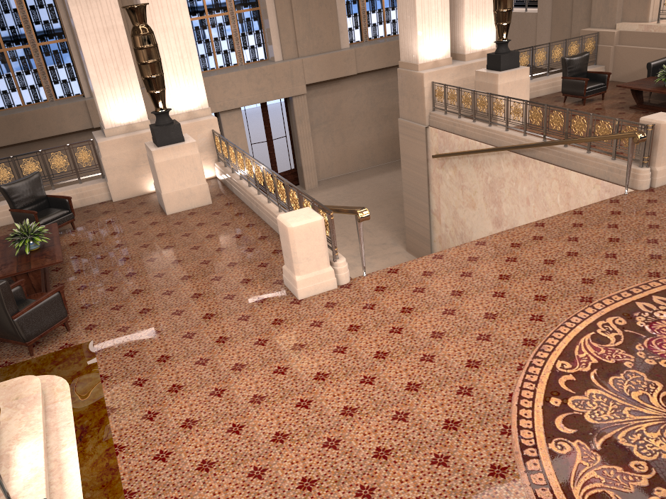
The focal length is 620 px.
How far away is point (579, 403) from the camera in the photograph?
4.48m

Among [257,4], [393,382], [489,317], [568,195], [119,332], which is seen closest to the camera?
[393,382]

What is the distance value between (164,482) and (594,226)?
17.9 ft

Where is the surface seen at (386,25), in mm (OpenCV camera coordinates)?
(1586, -6647, 19477)

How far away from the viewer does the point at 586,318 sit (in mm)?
5504

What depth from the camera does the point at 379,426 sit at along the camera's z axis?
4.49 metres

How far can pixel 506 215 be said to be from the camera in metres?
10.6

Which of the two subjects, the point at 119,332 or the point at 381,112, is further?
the point at 381,112

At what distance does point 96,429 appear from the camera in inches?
190

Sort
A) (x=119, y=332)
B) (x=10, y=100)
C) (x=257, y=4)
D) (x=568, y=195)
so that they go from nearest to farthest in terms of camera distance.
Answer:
(x=119, y=332), (x=568, y=195), (x=10, y=100), (x=257, y=4)

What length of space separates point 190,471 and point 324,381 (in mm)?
1324

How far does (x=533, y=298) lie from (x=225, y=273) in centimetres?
341

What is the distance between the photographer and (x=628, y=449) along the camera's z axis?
4013mm

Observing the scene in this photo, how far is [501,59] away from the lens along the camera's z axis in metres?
11.1

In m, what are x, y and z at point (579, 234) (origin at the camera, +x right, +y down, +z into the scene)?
(2.75, -0.16, 7.06)

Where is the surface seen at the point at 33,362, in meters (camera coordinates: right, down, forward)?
(-2.88, 1.09, 5.91)

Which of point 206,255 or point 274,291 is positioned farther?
point 206,255

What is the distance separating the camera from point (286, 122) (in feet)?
61.4

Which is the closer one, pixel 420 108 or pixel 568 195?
pixel 568 195

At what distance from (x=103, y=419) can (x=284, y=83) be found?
14105mm

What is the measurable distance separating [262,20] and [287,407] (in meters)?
15.2

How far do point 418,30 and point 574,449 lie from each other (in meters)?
9.42

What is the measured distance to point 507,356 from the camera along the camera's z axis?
511cm
